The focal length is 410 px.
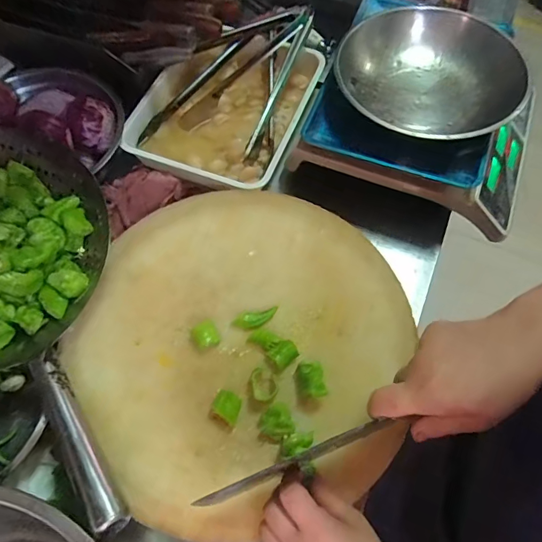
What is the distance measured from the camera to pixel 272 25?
2.337 feet

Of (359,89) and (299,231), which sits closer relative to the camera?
(299,231)

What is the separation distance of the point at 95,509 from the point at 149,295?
239mm

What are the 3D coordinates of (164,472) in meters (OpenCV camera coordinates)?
(-0.109, 0.207, 0.418)

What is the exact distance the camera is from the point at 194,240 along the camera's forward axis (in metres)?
0.547

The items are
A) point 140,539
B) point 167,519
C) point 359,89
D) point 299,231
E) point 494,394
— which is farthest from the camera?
point 359,89

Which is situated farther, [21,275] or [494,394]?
[21,275]

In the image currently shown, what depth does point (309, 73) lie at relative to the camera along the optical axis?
0.718 meters

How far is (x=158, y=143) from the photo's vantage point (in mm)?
650

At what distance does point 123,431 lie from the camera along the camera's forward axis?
17.32 inches

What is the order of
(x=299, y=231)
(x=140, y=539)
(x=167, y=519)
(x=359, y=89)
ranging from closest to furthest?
(x=167, y=519) < (x=140, y=539) < (x=299, y=231) < (x=359, y=89)

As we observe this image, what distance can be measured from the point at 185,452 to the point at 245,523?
9.4cm

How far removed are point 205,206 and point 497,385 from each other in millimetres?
397

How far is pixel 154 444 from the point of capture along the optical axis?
436mm

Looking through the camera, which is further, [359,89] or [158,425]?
[359,89]

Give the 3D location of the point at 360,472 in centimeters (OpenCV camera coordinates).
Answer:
(9.0, 20.2, 40.6)

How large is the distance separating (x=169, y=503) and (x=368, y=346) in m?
0.276

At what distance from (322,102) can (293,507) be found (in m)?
0.494

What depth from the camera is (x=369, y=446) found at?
419 mm

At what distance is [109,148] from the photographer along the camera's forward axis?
0.595 metres

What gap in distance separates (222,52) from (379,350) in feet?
1.788

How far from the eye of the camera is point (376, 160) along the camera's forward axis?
21.78 inches

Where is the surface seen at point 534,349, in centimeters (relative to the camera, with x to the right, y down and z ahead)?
(19.1, 5.7, 29.7)
